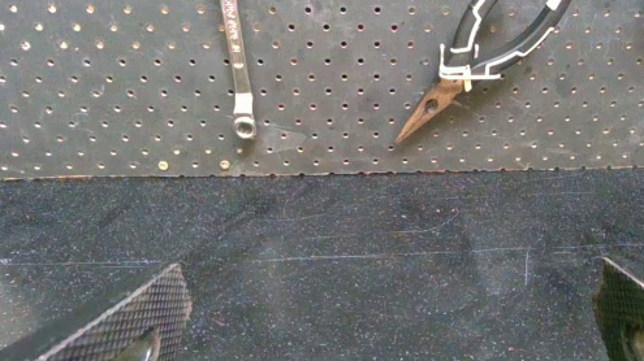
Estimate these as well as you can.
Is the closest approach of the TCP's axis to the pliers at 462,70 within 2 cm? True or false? false
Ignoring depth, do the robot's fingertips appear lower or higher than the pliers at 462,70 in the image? lower
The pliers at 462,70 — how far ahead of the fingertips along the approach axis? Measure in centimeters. 22.7 cm
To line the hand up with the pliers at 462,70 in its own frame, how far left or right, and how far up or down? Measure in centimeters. 4.5 cm right; 2.3 cm down
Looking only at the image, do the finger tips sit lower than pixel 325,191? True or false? true
